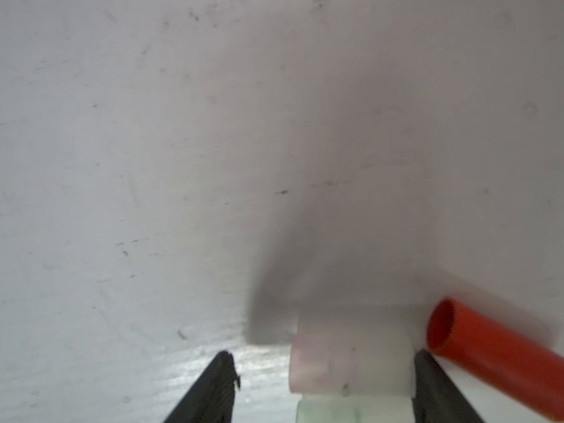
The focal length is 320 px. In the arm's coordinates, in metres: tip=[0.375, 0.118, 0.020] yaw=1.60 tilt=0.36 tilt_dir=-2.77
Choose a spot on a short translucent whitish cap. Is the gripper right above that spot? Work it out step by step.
Short translucent whitish cap: pixel (351, 356)
Spot straight below the gripper: (323, 347)
Error right in the picture ≈ 0.009 m
Error up in the picture ≈ -0.002 m
Picture right, in the arm's axes = (cos(yaw), sin(yaw)) = (cos(1.60), sin(1.60)) = (-0.029, 1.000)
Picture up, in the arm's axes = (-sin(yaw), cos(yaw)) = (-1.000, -0.029)
Move = error right · picture right + error up · picture up = 0.009 · (-0.029, 1.000) + (-0.002) · (-1.000, -0.029) = (0.002, 0.009) m
Goal = tip + move = (0.375, 0.118) + (0.002, 0.009) = (0.377, 0.127) m
Length of the move = √(0.002² + 0.009²) = 0.009 m
Lined up (within 0.02 m)? 0.009 < 0.02, so yes
